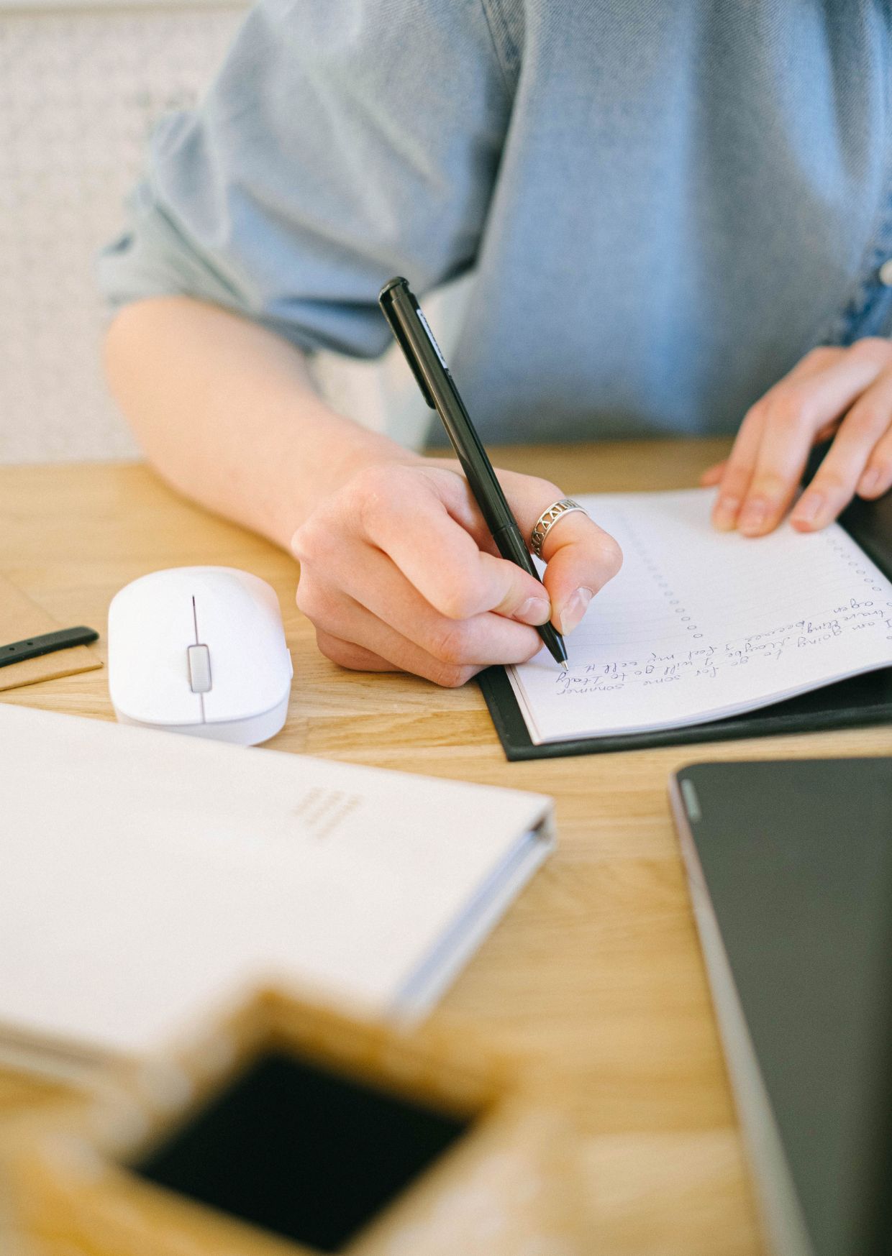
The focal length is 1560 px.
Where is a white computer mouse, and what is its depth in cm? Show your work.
Location: (200, 655)
Opposite edges: (108, 608), (287, 699)
Apparent span = sqrt((287 - 108)**2 + (699 - 608)**2) = 201 px
Physical span ~ 6.1 cm
Depth = focal length * physical span / apparent span = 1560 * 6.1 / 201 = 47.3 cm
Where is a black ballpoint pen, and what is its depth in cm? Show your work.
Location: (457, 431)
Opposite edges: (390, 280), (563, 665)
Apparent span = sqrt((563 - 390)**2 + (665 - 280)**2) = 422 px
Physical span ~ 14.1 cm
Depth = focal length * physical span / apparent span = 1560 * 14.1 / 422 = 52.1 cm
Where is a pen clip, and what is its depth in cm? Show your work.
Location: (403, 342)
Opposite edges: (383, 289), (431, 408)
Apparent span = sqrt((431 - 383)**2 + (408 - 289)**2) = 128 px
Physical span ~ 4.4 cm
Depth = focal length * physical span / apparent span = 1560 * 4.4 / 128 = 53.6 cm
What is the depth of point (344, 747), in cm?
47.7
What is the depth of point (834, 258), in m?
0.706
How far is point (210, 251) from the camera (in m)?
0.724
